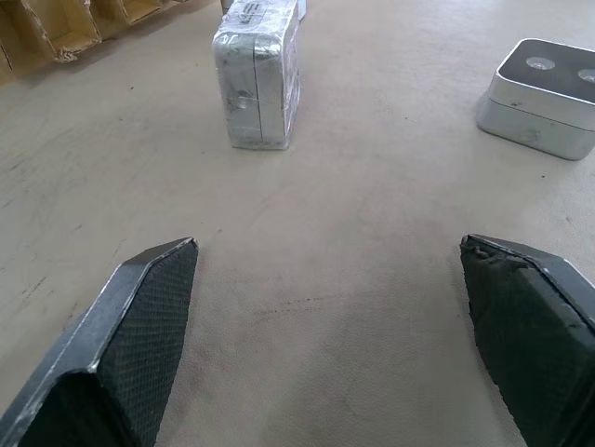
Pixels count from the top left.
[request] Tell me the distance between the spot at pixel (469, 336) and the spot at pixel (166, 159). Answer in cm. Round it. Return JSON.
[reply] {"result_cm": 11}
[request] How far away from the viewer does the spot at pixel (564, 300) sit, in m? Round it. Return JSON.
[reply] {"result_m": 0.06}
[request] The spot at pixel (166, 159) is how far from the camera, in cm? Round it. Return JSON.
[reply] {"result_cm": 13}
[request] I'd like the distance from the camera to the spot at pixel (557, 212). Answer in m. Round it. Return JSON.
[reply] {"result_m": 0.11}
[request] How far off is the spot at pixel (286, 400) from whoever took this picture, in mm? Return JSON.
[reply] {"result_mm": 80}
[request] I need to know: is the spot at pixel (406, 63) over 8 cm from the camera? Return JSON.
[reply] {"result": true}
